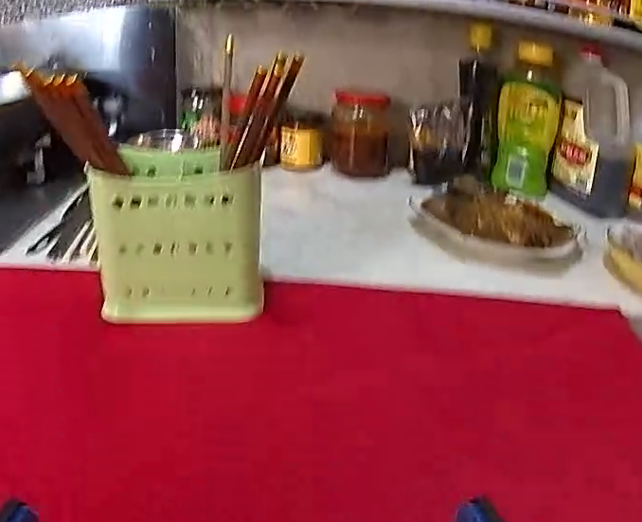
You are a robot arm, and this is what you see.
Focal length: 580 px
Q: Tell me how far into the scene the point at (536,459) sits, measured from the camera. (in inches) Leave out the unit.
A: 14.4
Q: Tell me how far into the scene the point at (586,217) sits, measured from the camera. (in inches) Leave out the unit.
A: 33.5
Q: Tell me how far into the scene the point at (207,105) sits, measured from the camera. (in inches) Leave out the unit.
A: 34.8
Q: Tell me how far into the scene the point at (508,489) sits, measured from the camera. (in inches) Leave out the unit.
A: 13.3
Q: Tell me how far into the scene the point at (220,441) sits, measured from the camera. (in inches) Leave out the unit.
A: 14.3
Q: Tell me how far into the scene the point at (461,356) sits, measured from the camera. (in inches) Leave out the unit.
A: 18.5
